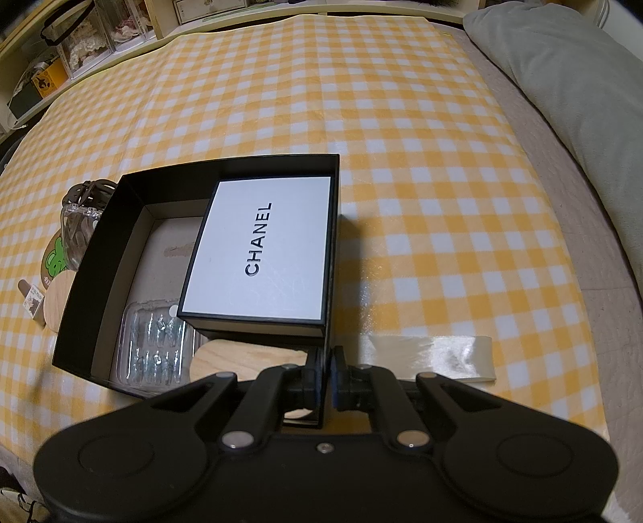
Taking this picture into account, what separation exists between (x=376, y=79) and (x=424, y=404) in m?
0.392

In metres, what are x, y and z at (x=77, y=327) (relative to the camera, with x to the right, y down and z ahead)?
(-0.177, 0.034, 0.153)

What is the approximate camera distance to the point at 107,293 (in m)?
0.196

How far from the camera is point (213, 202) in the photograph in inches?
8.07

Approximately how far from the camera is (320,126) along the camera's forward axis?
0.977ft

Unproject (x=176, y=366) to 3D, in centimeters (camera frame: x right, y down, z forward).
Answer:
(-11.5, 6.7, 19.9)

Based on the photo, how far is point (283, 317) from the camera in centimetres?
16.5

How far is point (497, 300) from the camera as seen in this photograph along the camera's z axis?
0.703 ft

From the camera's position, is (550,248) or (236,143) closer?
(550,248)

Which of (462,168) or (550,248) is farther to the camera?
(462,168)

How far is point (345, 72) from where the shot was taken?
33.6cm

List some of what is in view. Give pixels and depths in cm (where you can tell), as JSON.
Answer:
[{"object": "open black box", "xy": [101, 278], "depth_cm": 18.9}, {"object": "white CHANEL box", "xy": [261, 254], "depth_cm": 18.4}, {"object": "green cartoon coaster", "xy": [54, 262]}, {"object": "grey pillow", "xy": [563, 89]}, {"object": "round wooden coaster", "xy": [245, 358], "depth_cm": 17.9}, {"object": "clear blister pack", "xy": [155, 346]}]

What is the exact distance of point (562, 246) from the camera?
23.4cm

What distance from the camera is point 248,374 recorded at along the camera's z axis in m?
0.173

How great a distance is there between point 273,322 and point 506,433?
134 millimetres

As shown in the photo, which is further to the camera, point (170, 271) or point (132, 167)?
point (132, 167)

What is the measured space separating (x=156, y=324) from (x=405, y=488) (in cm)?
23.0
